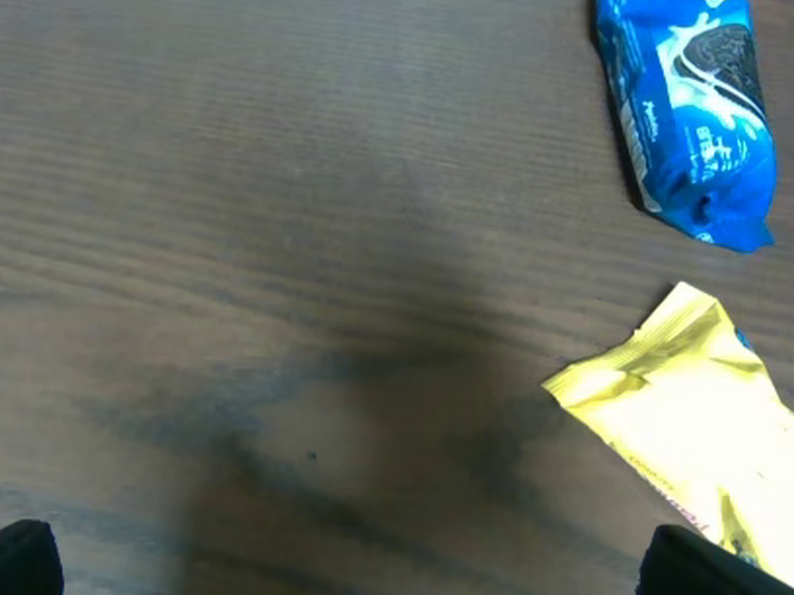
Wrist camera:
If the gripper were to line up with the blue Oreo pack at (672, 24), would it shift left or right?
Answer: I'm going with right.
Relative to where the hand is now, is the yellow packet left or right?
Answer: From what I can see, right.
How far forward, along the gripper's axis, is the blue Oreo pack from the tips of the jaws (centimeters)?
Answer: Still 19 centimetres.
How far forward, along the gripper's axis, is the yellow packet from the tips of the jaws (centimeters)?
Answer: I'd say 9 centimetres.
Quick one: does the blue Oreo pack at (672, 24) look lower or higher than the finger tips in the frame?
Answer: The blue Oreo pack at (672, 24) is higher in the frame.
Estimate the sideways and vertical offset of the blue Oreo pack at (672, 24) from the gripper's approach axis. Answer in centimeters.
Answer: Move the gripper 12 centimetres right and 7 centimetres up.
